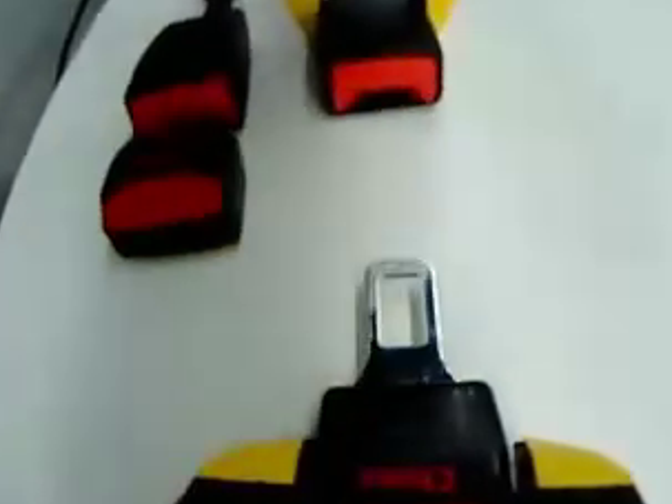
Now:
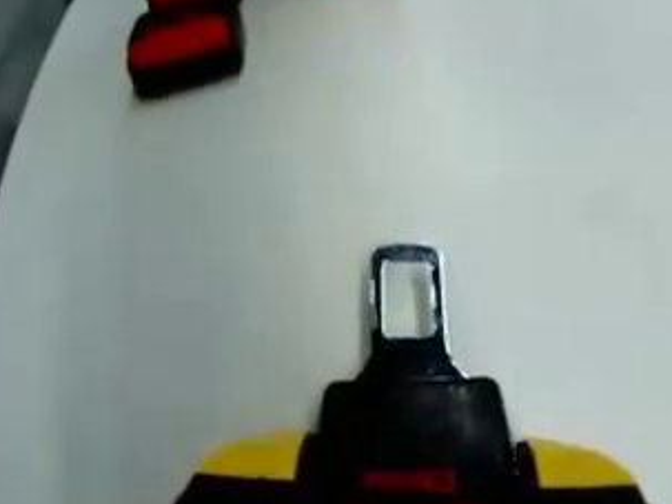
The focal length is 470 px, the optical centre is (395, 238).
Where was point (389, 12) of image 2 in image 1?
[421, 159]
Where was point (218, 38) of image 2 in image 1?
[208, 203]
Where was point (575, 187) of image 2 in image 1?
[623, 415]
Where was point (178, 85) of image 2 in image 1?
[164, 250]
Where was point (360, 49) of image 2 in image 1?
[384, 216]
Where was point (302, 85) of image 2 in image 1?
[312, 265]
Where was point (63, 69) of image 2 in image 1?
[41, 183]
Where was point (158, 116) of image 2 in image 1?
[142, 282]
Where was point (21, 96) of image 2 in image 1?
[1, 198]
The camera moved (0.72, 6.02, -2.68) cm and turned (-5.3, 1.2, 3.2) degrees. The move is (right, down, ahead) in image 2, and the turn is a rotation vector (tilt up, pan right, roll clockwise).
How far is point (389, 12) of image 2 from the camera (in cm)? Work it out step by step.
Match in image 1: (421, 159)
Lens distortion: too large to triangulate
Depth ≈ 20.8 cm
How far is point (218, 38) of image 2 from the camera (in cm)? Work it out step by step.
Match in image 1: (208, 203)
Lens distortion: too large to triangulate
Depth ≈ 16.8 cm
